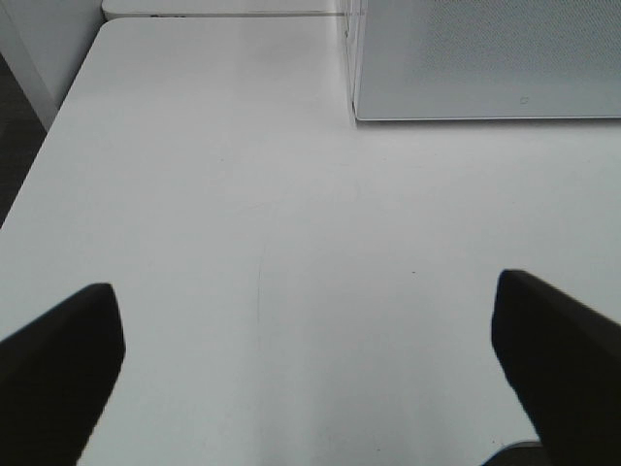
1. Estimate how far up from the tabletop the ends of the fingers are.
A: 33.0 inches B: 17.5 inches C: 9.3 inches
C: 9.3 inches
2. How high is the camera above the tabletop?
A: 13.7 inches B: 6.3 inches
A: 13.7 inches
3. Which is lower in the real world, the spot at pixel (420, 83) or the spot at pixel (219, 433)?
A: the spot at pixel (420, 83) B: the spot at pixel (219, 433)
B: the spot at pixel (219, 433)
